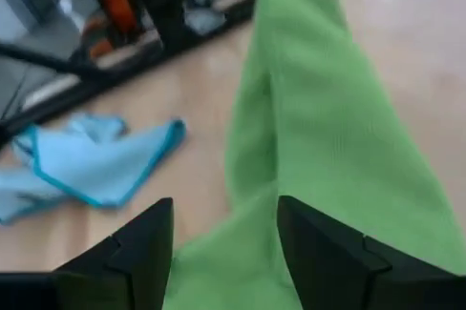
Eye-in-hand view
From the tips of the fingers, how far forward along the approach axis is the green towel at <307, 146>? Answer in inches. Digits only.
4.2
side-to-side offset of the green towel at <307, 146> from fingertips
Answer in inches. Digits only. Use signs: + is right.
2.6
